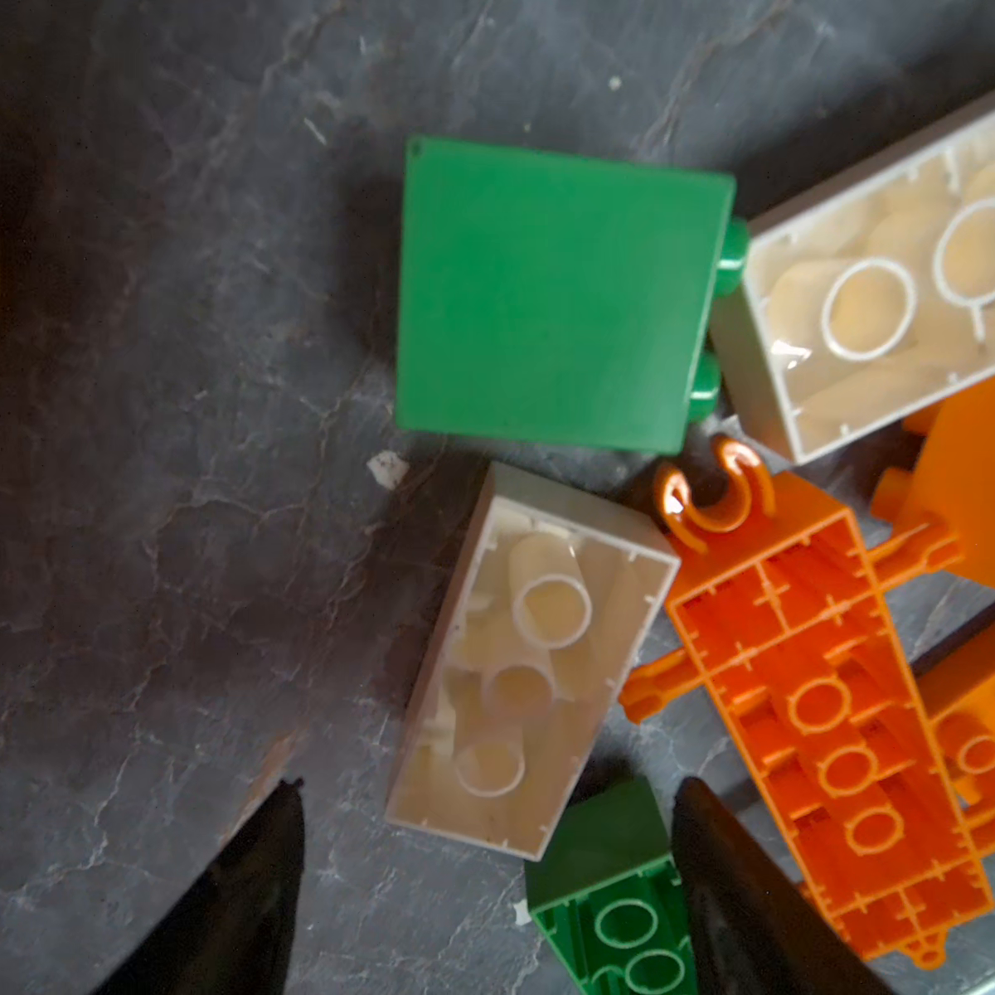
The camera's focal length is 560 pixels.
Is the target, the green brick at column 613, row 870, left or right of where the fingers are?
To center on the green brick at column 613, row 870, the arm must translate right.
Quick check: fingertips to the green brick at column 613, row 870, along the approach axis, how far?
Ignoring sideways offset, the green brick at column 613, row 870 is ahead of the fingertips along the tool axis by 0.006m.
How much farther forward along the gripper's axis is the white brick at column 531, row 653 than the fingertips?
The approach-axis offset between the TCP and the white brick at column 531, row 653 is 0.011m.
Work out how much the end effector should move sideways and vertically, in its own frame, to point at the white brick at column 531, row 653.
Aligning the claw with the white brick at column 531, row 653 in the gripper frame takes 0.007m right and 0.022m up.
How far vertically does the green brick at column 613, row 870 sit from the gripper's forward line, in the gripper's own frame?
In the wrist view, the vertical jog that puts the tool tip in line with the green brick at column 613, row 870 is 0.026m down.
